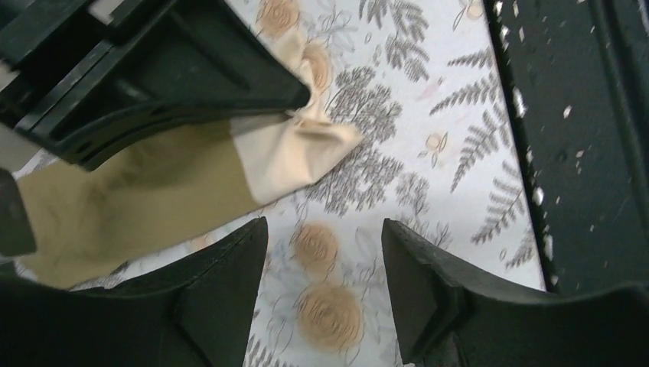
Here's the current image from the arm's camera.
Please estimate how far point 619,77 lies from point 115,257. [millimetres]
322 mm
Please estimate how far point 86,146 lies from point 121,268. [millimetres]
138 mm
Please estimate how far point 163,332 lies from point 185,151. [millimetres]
174 mm
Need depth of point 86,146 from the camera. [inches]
5.3 in
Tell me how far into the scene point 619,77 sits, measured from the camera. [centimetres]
15.3 cm
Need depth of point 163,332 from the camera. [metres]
0.061 m
